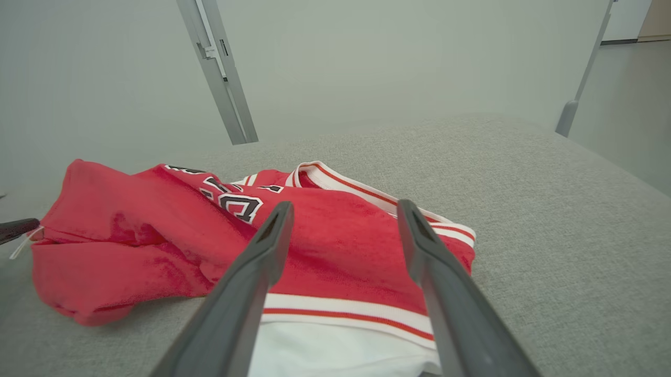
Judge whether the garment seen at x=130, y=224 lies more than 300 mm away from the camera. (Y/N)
N
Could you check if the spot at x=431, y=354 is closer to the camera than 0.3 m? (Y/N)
Y
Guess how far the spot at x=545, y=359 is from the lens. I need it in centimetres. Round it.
Approximately 14 cm
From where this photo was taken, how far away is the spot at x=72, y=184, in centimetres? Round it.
Approximately 24 cm
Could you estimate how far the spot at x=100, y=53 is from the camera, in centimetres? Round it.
Approximately 58 cm
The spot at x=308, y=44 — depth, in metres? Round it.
Approximately 0.61 m
